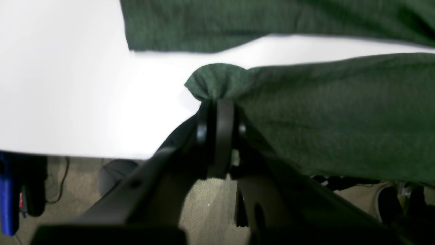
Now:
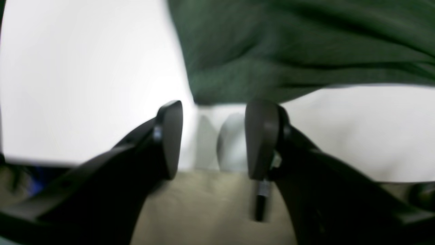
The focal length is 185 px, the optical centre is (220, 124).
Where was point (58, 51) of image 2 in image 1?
[32, 23]
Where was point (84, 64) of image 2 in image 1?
[62, 40]
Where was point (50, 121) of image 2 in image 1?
[17, 101]
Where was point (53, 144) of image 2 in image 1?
[19, 127]
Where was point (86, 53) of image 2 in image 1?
[66, 28]
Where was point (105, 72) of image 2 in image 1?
[86, 50]
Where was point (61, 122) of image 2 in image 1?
[30, 103]
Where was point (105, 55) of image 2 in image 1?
[87, 32]
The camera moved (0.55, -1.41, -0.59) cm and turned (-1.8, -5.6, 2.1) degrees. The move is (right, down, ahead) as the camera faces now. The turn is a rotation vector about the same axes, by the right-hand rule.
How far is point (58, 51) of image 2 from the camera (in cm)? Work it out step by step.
In image 1: (32, 23)
Lens distortion: too large to triangulate
Depth ≈ 15.1 cm
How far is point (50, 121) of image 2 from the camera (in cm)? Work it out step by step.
In image 1: (17, 101)
Lens distortion: too large to triangulate
Depth ≈ 15.7 cm
